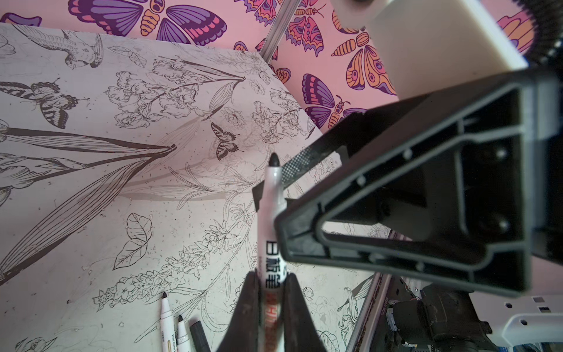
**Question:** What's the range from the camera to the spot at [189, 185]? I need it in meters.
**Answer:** ~0.329 m

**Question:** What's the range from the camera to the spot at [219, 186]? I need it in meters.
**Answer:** ~0.356 m

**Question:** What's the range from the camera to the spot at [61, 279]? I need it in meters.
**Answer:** ~0.205 m

